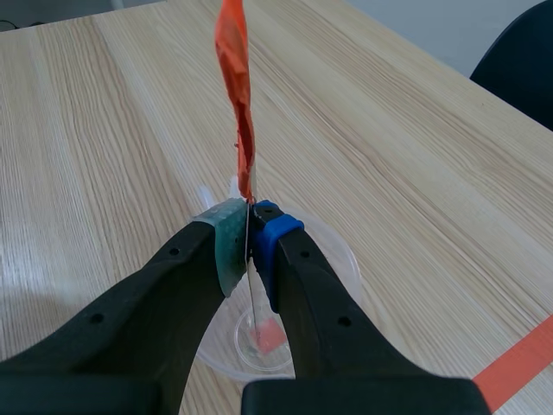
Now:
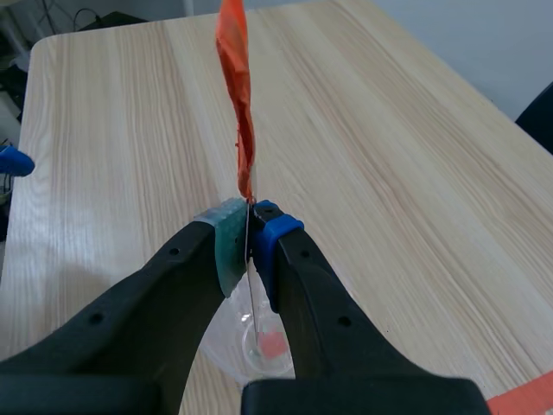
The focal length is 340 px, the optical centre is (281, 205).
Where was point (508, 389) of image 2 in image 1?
[521, 336]
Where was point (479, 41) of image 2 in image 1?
[418, 16]
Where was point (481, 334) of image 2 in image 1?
[483, 285]
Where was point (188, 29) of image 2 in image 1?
[122, 22]
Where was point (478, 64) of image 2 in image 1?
[419, 39]
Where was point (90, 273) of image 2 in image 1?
[39, 294]
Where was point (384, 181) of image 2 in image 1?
[356, 150]
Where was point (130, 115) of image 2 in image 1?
[66, 115]
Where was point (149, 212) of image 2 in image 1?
[103, 215]
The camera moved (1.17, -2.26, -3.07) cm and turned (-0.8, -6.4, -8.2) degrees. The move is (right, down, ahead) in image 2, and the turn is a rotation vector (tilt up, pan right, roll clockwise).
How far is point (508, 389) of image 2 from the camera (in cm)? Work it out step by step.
Same point in image 1: (521, 336)
Lens distortion: small
With the camera's turn undone = (521, 336) rotated by (0.8, 6.4, 8.2) degrees = (558, 380)
Disparity in x = 558 - 508 = 50 px
Pixels from centre = 558 - 281 = 277 px
Depth = (focal length * move right - pixels from centre * move ahead) / disparity = (340 * 1.17 - 277 * (-3.07)) / 50 = (397.8 - (-850.39)) / 50 = 1248.19 / 50 = 25.0 cm
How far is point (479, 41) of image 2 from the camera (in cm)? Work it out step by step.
Same point in image 1: (418, 16)
Lens distortion: small
With the camera's turn undone = (418, 16) rotated by (0.8, 6.4, 8.2) degrees = (494, 24)
Disparity in y = 24 - 41 = -17 px
Pixels from centre = 24 - 205 = -181 px
Depth = (focal length * move down - pixels from centre * move ahead) / disparity = (340 * (-2.26) - (-181) * (-3.07)) / (-17) = (-768.4 - 555.67) / (-17) = -1324.07 / (-17) = 77.9 cm
